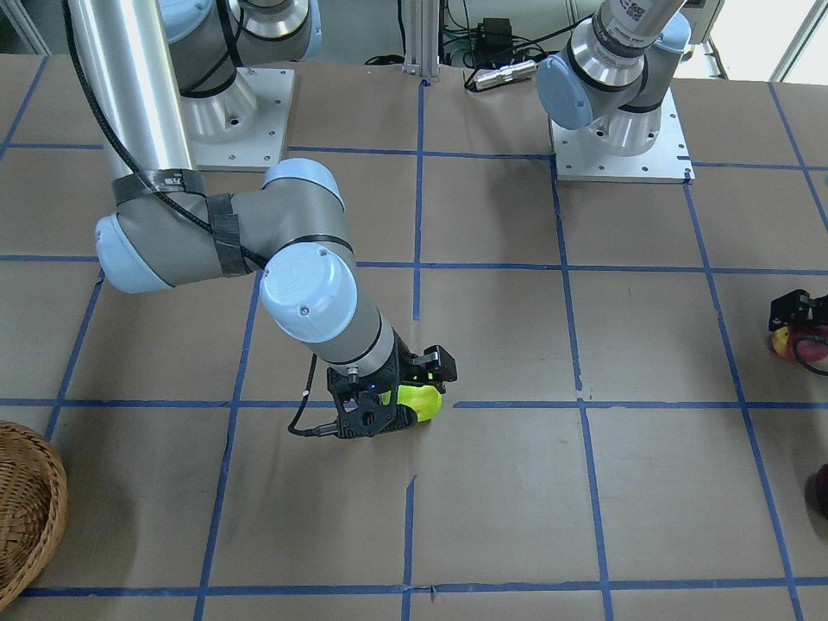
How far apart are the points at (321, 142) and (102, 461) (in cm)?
62.8
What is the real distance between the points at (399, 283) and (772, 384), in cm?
58.5
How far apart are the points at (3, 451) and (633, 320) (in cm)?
88.0
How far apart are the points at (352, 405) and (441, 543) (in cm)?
22.3
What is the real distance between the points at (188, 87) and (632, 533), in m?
0.950
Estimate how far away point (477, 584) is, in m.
0.741
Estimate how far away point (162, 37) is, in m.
0.560
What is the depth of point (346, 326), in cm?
53.0
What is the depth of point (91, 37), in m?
0.526
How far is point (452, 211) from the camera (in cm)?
103.1
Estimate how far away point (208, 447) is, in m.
0.805
